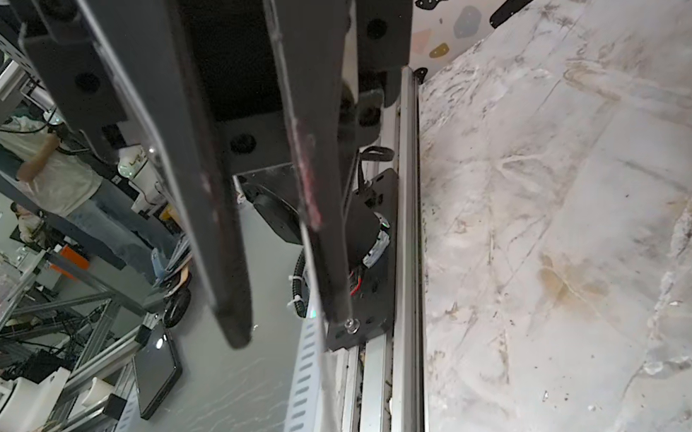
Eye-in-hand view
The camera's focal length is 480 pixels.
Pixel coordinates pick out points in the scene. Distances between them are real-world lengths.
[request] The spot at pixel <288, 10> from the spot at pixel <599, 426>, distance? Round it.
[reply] 24 cm.
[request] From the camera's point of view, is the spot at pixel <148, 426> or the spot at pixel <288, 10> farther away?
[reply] The spot at pixel <148, 426>.
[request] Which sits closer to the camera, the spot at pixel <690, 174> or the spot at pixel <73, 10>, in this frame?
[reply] The spot at pixel <73, 10>.
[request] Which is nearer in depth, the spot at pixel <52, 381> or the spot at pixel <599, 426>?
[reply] The spot at pixel <599, 426>.
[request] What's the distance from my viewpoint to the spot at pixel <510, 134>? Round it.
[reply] 43 cm.
